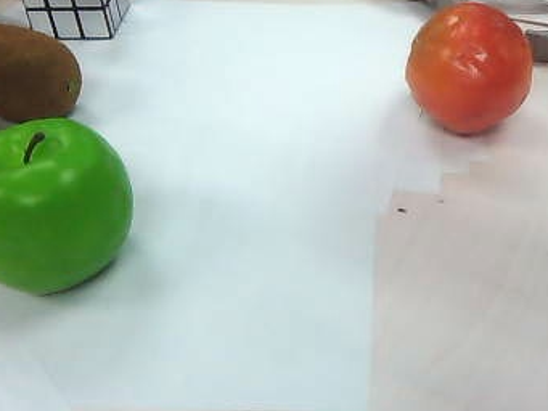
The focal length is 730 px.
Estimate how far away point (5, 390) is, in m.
0.317
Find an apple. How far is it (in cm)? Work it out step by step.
Pixel: (39, 201)
Endpoints: (13, 128), (66, 288)
Size in the image = √((66 - 13)² + (288 - 128)²) = 169 px
True size ≈ 7.9 cm
Distance = focal length × true size / size in the image = 730 × 7.9 / 169 = 34.1 cm
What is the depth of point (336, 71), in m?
0.518
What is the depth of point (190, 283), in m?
0.364
